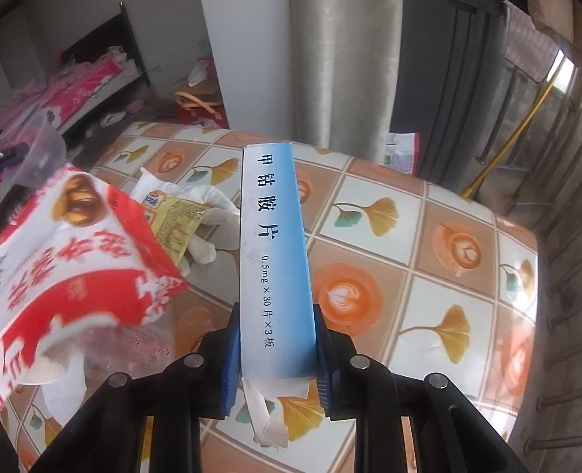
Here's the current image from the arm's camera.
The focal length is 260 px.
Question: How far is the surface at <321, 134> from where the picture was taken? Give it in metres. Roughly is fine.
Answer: 0.70

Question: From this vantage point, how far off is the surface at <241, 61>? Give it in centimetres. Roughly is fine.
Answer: 69

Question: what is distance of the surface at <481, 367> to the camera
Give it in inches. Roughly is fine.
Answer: 6

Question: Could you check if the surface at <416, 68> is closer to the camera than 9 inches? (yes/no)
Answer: no

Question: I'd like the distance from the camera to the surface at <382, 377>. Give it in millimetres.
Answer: 64

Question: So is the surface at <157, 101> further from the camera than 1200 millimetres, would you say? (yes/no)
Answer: yes

